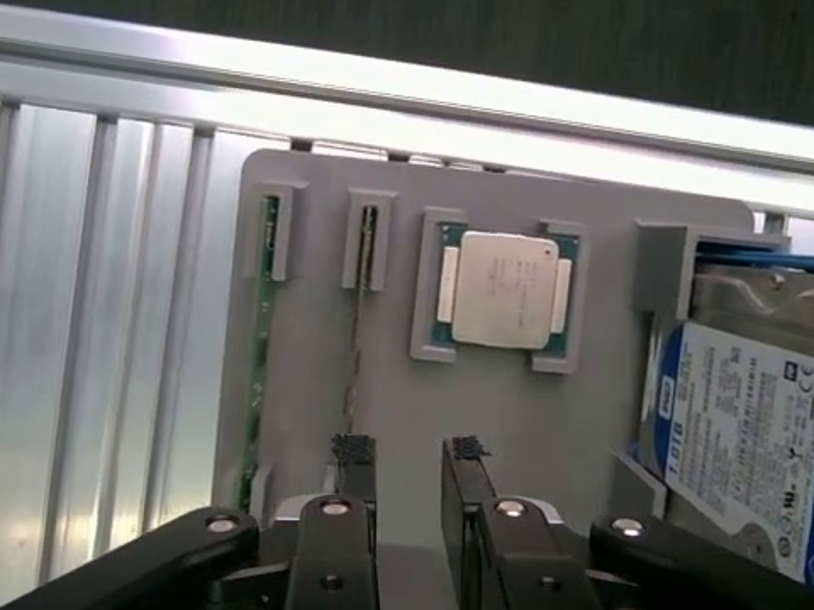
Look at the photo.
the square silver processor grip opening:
3.7 centimeters.
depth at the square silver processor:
25.4 centimeters.
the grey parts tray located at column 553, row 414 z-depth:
26.9 centimeters.
